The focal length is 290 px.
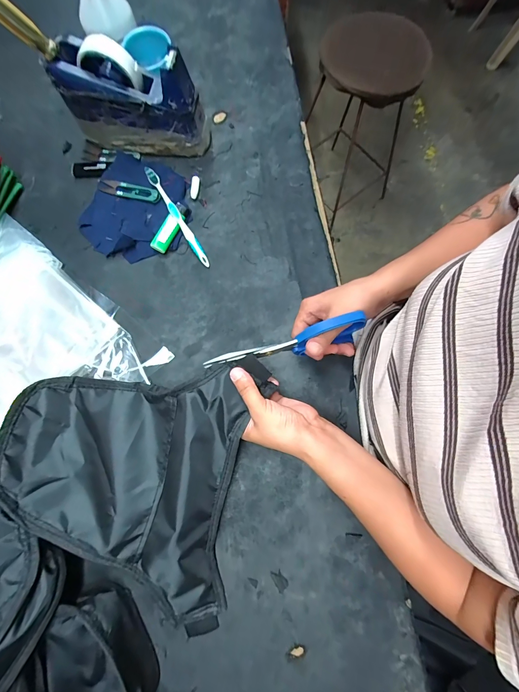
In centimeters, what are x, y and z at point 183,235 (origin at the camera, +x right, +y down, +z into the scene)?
(-11.7, -16.9, 43.7)

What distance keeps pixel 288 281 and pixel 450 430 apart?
0.921 ft

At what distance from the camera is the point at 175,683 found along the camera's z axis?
319mm

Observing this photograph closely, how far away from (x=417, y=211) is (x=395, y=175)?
20.7 cm

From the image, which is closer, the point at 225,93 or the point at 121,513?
the point at 121,513

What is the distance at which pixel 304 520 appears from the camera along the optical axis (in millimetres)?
350

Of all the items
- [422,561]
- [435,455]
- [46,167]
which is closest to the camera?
[435,455]

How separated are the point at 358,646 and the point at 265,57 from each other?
88.7cm

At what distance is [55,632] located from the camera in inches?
12.02

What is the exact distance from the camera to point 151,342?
40.6cm

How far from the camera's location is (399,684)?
310 mm

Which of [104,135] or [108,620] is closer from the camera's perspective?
[108,620]

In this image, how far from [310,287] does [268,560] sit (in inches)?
14.01

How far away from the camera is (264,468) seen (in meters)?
0.37

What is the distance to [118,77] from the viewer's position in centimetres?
39.6

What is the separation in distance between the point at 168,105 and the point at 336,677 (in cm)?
73.6

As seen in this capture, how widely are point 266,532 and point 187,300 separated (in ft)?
1.07

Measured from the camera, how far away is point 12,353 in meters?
0.40

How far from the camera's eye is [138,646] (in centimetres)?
31.1

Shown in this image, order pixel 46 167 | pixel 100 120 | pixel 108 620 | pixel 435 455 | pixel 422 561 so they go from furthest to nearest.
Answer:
pixel 46 167 > pixel 100 120 > pixel 108 620 > pixel 422 561 > pixel 435 455

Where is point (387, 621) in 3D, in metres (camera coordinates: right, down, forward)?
(0.145, 0.312, 0.323)

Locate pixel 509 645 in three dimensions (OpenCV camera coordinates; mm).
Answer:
(176, 211, 202)
